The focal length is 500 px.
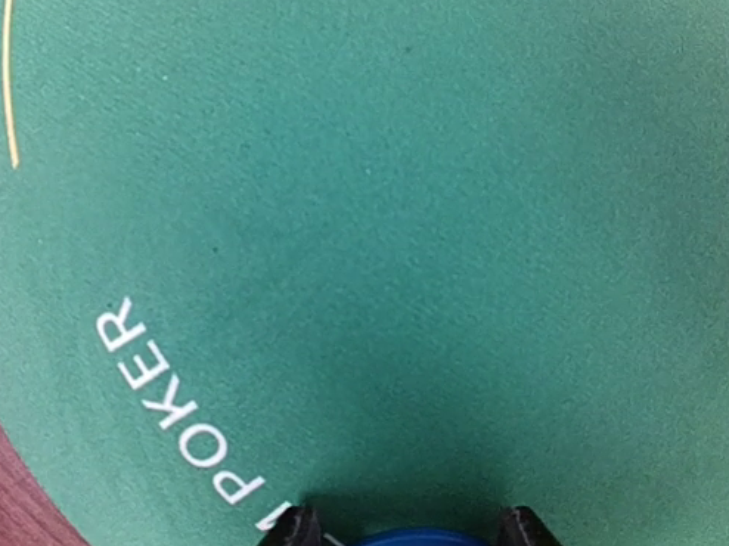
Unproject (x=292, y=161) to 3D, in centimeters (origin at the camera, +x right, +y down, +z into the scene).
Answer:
(-1.3, -1.9, 8.6)

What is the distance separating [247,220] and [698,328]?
0.301 feet

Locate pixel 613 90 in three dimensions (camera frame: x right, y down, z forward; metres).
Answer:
(0.046, -0.034, 0.082)

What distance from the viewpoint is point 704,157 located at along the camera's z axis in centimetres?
8.2

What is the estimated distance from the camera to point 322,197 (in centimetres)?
8.6

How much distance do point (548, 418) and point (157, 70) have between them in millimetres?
101

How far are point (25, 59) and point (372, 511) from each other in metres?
0.121

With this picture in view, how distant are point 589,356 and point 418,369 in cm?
3.3

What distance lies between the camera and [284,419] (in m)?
0.092

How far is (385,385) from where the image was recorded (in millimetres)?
90

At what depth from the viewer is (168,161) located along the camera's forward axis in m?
0.087

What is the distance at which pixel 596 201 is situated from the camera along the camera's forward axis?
0.277 feet

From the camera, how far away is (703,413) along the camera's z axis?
0.089 meters

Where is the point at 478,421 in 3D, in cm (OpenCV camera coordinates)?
(2.1, 2.8, 9.0)

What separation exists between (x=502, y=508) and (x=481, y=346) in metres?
0.036

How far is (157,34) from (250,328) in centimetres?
5.9

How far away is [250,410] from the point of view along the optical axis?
9.2 centimetres

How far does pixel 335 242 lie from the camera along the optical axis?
3.44 inches
